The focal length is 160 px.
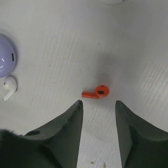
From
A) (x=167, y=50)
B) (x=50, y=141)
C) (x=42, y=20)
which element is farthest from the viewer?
(x=42, y=20)

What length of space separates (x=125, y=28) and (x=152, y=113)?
9.5 cm

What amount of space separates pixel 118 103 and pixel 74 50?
7.7 cm

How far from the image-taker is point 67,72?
0.589 ft

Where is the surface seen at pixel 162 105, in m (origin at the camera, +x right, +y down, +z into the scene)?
(0.085, 0.023, 0.160)

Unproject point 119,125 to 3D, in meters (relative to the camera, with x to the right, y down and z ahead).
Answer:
(0.027, 0.032, 0.116)

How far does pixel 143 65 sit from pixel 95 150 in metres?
0.118

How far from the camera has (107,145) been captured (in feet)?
0.612

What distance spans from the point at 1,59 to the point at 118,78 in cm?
12.7

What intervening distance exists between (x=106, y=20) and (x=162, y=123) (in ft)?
0.412

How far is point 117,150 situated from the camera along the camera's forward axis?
185mm

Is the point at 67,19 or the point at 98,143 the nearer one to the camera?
the point at 67,19

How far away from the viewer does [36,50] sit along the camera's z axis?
184 mm

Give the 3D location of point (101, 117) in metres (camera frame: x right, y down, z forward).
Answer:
(0.021, 0.039, 0.181)

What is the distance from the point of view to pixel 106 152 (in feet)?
0.620

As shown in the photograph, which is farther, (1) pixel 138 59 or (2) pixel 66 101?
(2) pixel 66 101

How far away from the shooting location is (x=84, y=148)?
0.640 feet

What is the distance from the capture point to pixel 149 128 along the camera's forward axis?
0.079m

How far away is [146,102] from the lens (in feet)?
0.538

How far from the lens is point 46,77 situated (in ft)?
0.615

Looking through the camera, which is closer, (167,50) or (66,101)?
(167,50)

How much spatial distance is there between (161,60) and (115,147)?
113mm

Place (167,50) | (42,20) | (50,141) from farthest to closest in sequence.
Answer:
(42,20), (167,50), (50,141)
